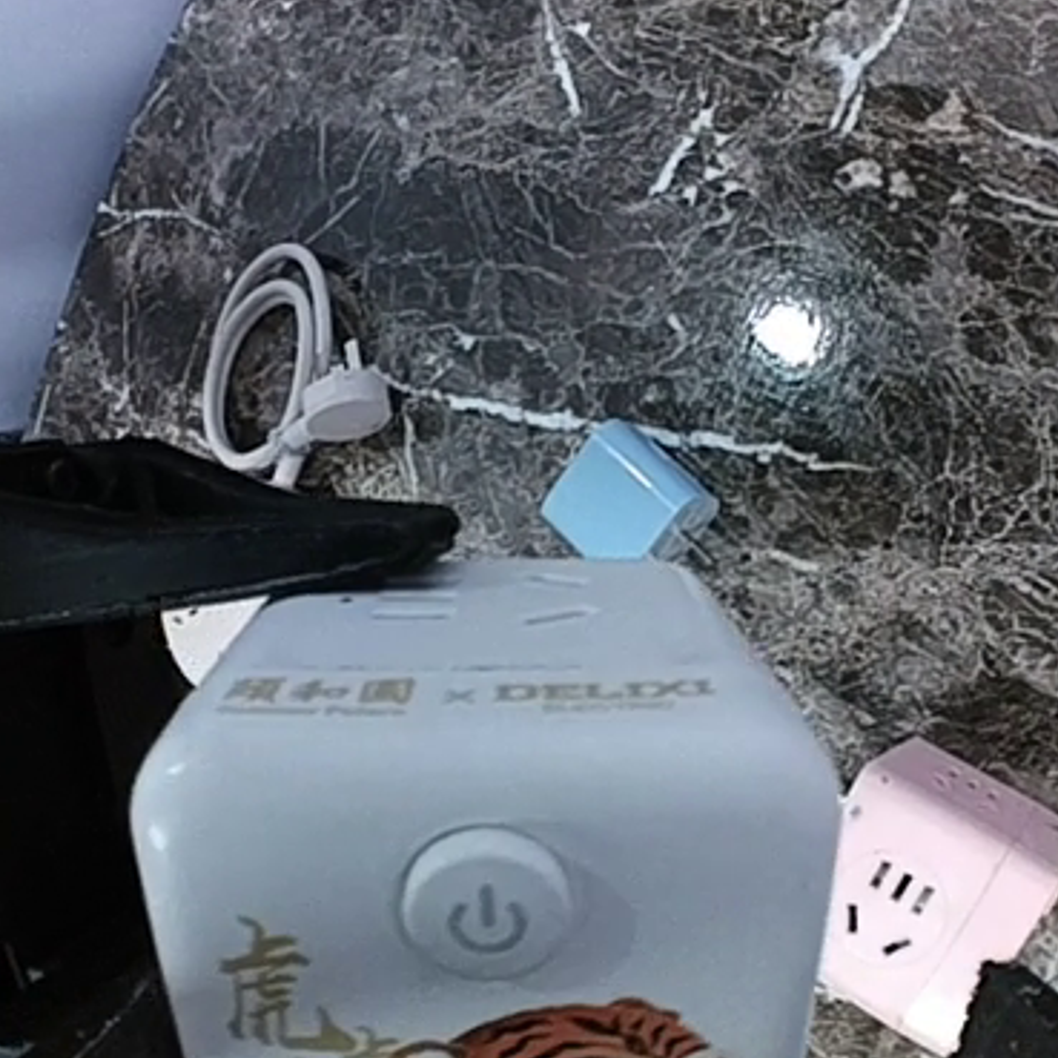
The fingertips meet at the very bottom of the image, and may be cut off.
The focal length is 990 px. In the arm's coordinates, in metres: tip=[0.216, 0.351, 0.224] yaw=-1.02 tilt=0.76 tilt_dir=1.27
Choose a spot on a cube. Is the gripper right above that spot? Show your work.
Cube: pixel (480, 901)
Going straight down, the gripper lands at: (585, 1029)
Gap right in the picture: about 0.009 m (measured in the arm's xy plane; from this camera angle, the point appears left of the landing spot)
Gap up in the picture: about 0.022 m
Picture right, in the arm's axes = (cos(yaw), sin(yaw)) = (cos(-1.02), sin(-1.02)) = (0.523, -0.852)
Picture up, in the arm's axes = (-sin(yaw), cos(yaw)) = (0.852, 0.523)
Move = gap right * picture right + gap up * picture up = 0.009 * (0.523, -0.852) + 0.022 * (0.852, 0.523) = (0.023, 0.004) m
Target = tip + move = (0.216, 0.351) + (0.023, 0.004) = (0.239, 0.355) m
Distance to move = sqrt(0.023^2 + 0.004^2) = 0.023 m
Lined up (within 0.02 m)? 0.023 >= 0.02, so no
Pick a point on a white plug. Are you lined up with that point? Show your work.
White plug: pixel (345, 405)
Going straight down, the gripper lands at: (585, 1029)
Gap right in the picture: about -0.234 m
Gap up in the picture: about 0.132 m
Picture right, in the arm's axes = (cos(yaw), sin(yaw)) = (cos(-1.02), sin(-1.02)) = (0.523, -0.852)
Picture up, in the arm's axes = (-sin(yaw), cos(yaw)) = (0.852, 0.523)
Move = gap right * picture right + gap up * picture up = -0.234 * (0.523, -0.852) + 0.132 * (0.852, 0.523) = (-0.010, 0.268) m
Target = tip + move = (0.216, 0.351) + (-0.010, 0.268) = (0.206, 0.619) m
Distance to move = sqrt((-0.010)^2 + 0.268^2) = 0.268 m
Lined up (within 0.02 m)? 0.268 >= 0.02, so no
